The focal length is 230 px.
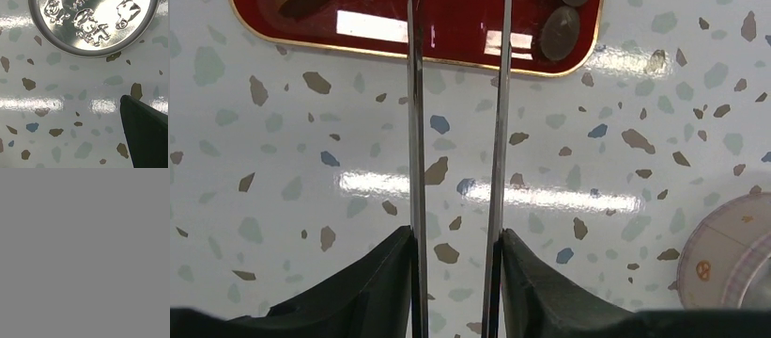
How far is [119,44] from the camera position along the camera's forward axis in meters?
0.249

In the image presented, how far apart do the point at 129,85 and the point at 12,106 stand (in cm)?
14.9

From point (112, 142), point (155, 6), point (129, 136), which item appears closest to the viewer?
point (129, 136)

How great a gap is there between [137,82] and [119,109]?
38 millimetres

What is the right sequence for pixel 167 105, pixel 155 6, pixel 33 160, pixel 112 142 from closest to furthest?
pixel 155 6
pixel 167 105
pixel 112 142
pixel 33 160

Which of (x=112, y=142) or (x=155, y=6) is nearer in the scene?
(x=155, y=6)

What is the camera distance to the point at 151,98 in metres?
0.259

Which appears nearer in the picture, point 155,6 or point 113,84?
point 155,6

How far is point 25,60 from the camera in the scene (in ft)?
0.913

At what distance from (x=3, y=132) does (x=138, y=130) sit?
0.231 m

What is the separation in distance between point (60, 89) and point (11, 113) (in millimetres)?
76

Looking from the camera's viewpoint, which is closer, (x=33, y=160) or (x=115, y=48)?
(x=115, y=48)

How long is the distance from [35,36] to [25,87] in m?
0.065

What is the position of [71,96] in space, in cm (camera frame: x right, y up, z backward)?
(-1.5, -1.4, -27.6)

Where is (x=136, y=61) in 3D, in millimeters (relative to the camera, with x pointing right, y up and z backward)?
(55, 24, -254)

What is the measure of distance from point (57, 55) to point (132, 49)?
85 mm

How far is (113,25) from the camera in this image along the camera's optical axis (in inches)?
9.73

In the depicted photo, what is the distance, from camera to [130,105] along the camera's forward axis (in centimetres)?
13.5

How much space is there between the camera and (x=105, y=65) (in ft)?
0.857

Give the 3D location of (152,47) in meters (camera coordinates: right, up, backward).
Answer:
(0.071, 0.039, -0.248)

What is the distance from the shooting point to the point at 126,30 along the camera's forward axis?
245 millimetres

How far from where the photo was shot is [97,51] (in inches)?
10.01

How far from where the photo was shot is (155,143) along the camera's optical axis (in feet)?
0.336
